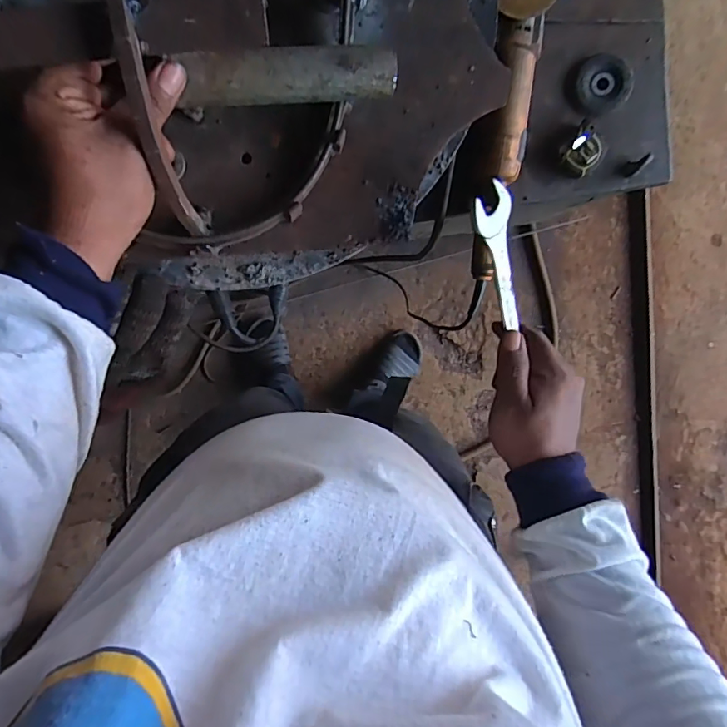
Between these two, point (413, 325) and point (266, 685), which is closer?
point (266, 685)

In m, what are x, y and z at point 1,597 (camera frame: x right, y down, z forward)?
(-0.174, 0.112, 0.235)

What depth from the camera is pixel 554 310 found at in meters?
1.218

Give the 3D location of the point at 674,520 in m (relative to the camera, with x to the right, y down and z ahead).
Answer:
(0.839, 0.424, 1.321)

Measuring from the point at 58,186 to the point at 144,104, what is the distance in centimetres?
6.6

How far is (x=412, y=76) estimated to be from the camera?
0.370 m

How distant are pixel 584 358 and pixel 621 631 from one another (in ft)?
3.387

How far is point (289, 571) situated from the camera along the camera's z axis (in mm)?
213

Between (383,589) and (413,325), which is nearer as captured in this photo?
(383,589)

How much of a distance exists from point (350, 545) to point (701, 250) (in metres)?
1.369

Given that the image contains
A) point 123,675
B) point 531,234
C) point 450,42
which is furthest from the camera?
point 531,234

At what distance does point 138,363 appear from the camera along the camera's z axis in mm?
432

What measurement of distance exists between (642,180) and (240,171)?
0.591 metres

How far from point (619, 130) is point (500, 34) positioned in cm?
20.9

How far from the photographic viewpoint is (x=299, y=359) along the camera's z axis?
122.1 centimetres

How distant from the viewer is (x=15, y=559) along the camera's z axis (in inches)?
9.43

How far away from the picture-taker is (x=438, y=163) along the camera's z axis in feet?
1.276

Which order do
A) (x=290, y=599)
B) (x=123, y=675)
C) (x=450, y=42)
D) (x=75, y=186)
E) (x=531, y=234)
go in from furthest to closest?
(x=531, y=234), (x=450, y=42), (x=75, y=186), (x=290, y=599), (x=123, y=675)

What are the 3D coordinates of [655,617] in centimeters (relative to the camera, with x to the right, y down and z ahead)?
(19.1, 16.6, 31.9)

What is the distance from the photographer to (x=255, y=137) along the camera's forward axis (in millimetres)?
367

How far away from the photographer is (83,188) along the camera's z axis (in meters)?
0.274

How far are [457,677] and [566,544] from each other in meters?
0.168

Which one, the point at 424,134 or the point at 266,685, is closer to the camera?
the point at 266,685
